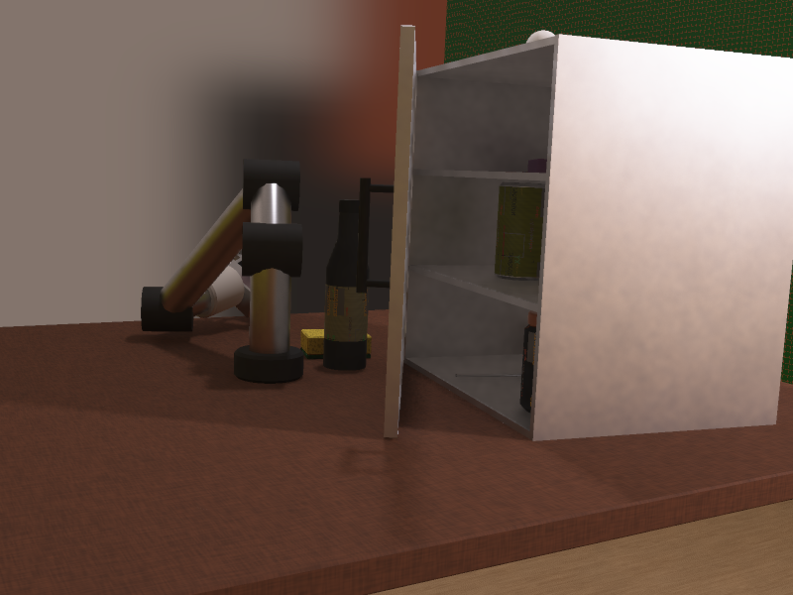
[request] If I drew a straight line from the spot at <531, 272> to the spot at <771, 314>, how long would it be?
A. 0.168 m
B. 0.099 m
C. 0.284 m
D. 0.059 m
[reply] C.
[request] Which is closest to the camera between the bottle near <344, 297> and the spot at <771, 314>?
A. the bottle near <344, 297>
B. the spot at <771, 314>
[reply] B.
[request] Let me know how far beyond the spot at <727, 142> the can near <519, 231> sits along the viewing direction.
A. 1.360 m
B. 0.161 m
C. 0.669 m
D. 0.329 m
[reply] B.
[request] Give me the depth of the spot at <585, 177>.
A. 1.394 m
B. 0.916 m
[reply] B.
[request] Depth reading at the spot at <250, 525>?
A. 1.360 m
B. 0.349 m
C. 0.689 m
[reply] C.
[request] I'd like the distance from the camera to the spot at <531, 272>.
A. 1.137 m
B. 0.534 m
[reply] A.
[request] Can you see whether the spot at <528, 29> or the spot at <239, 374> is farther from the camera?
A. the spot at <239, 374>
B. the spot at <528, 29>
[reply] B.
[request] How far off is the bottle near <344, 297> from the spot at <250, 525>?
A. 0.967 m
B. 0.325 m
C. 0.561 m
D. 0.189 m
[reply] C.
